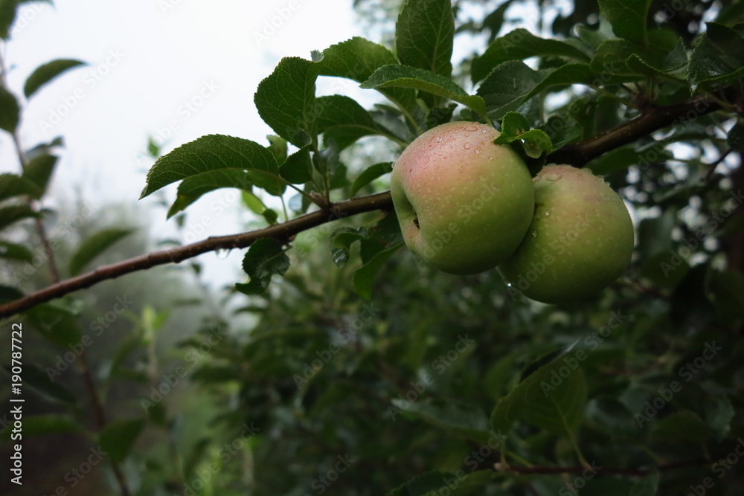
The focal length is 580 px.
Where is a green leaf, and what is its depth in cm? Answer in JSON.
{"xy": [216, 160], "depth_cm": 30.5}
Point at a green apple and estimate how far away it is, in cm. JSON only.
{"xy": [462, 198], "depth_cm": 26.5}
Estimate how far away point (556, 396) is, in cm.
37.1
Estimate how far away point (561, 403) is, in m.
0.375
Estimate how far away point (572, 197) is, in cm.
28.4
